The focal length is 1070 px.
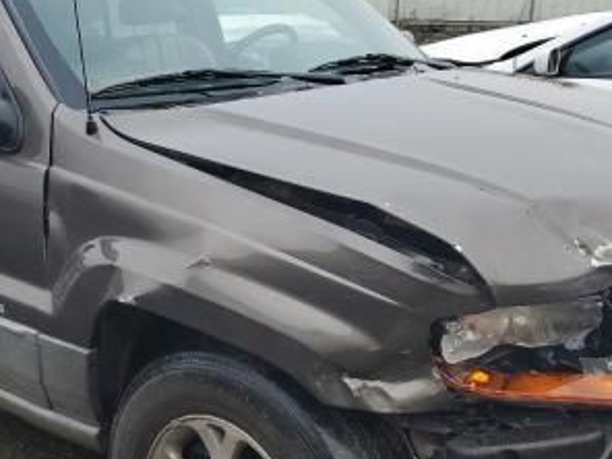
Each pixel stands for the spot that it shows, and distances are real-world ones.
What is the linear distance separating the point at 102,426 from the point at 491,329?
3.84ft

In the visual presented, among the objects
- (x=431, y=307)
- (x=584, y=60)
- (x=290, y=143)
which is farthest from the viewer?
(x=584, y=60)

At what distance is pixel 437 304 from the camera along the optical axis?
86.5 inches

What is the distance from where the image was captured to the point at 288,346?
2.29 m

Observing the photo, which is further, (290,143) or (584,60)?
(584,60)

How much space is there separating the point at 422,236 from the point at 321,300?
0.25 metres

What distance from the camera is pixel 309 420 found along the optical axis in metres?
2.34

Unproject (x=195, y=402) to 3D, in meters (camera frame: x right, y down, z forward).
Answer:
(-0.26, 0.41, 2.51)

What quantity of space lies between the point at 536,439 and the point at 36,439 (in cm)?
218

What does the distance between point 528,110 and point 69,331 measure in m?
1.42

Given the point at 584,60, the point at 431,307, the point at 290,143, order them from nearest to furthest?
the point at 431,307, the point at 290,143, the point at 584,60

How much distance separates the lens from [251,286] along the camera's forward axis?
7.72 ft

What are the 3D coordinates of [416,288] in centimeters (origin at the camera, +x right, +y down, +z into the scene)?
(22, 12, 220)

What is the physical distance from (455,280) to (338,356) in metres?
0.29

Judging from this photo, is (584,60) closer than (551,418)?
No

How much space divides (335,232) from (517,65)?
12.6 ft

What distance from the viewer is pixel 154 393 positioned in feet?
8.52

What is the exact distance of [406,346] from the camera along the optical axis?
2.22 meters

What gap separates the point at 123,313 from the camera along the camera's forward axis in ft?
8.89

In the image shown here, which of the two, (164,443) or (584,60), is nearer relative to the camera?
(164,443)

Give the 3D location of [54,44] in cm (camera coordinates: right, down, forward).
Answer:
(-69, -51, 292)

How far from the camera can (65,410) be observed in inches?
115

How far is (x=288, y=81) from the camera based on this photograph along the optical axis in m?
3.20
